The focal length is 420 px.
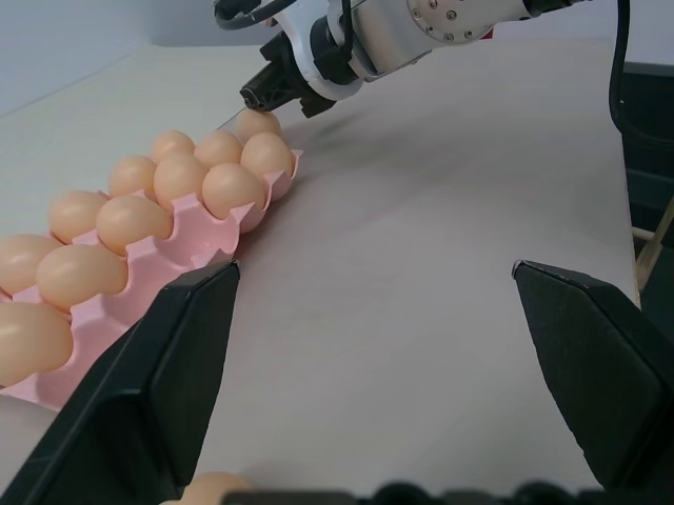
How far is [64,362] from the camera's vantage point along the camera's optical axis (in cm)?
20.2

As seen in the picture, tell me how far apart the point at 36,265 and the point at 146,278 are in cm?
6.4

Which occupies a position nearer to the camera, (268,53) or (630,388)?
(630,388)

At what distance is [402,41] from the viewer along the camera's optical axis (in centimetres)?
26.3

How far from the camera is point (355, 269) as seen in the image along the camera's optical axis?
0.835 feet

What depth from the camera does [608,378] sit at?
69mm

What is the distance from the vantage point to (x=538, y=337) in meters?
0.094

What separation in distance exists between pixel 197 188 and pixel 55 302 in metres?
0.110

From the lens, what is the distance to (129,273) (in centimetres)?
23.3

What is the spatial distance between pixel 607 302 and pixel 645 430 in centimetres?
2.2

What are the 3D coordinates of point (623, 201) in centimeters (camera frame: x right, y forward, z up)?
(18.6, 26.6, 3.5)

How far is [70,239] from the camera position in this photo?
26.5cm

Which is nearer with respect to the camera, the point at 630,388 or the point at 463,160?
the point at 630,388

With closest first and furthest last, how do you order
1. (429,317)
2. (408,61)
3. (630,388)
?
1. (630,388)
2. (429,317)
3. (408,61)

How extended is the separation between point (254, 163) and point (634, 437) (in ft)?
0.902

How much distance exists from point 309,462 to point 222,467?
3.7 centimetres

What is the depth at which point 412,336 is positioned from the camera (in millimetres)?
211

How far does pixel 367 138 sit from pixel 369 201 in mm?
101

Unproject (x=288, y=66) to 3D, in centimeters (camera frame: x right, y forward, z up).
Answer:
(-3.5, 29.9, 13.6)

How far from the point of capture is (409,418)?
0.179m

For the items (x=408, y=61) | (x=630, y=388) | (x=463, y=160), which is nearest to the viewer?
(x=630, y=388)

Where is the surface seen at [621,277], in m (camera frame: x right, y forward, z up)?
(0.153, 0.220, -0.012)

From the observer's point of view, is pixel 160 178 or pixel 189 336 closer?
pixel 189 336
